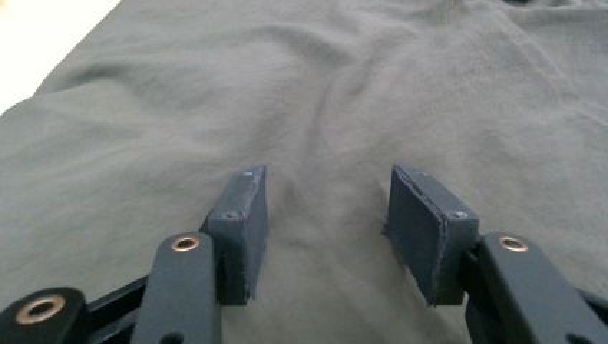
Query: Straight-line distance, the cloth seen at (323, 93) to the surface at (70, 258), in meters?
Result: 0.136
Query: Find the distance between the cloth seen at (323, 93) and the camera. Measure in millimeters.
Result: 168
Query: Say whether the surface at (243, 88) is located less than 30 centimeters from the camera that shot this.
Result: yes
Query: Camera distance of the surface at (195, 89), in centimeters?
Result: 16.6
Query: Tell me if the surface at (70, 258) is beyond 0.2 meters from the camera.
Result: no
